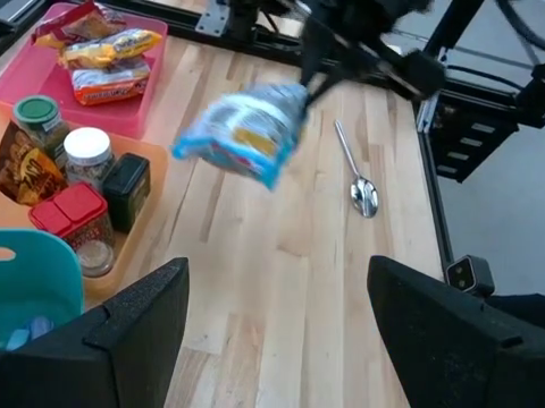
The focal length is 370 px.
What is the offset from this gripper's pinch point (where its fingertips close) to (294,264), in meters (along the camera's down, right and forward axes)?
(0.057, 0.025, 0.357)

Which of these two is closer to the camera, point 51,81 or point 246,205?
point 246,205

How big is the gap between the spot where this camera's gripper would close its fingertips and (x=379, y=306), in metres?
0.029

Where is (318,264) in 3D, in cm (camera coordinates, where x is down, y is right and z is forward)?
(7.8, 5.8, 47.5)

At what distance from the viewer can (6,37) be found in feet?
1.897

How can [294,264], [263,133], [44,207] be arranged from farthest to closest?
[294,264], [44,207], [263,133]

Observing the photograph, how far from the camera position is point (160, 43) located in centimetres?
60.4

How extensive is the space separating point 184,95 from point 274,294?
0.369 meters

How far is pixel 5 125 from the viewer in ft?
1.503

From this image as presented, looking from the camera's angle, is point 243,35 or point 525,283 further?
point 525,283

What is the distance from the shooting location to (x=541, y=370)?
0.054m

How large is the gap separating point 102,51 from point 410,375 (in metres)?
0.559

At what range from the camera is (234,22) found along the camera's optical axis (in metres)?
0.695

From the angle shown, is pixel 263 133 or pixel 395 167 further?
pixel 395 167

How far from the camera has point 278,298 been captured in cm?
43.4

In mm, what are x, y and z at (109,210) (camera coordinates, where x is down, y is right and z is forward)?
(7, -180, 393)

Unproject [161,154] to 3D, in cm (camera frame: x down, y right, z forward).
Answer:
(-6.0, -13.5, 43.8)

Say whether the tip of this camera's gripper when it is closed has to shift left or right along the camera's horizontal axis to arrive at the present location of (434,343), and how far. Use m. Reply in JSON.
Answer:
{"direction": "right", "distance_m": 0.031}

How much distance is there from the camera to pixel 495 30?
3.315 meters

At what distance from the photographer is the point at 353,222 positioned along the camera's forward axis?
53.0cm

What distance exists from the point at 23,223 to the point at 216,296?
9.62 inches

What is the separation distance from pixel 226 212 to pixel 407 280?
0.413m

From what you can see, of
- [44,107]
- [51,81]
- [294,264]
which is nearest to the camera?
[44,107]

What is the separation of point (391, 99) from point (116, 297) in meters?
0.747

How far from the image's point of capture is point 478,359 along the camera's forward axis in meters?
0.066

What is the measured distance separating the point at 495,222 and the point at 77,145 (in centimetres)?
196.4

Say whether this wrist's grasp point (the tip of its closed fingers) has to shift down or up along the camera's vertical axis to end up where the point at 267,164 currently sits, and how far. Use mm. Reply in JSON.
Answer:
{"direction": "up", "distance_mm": 52}
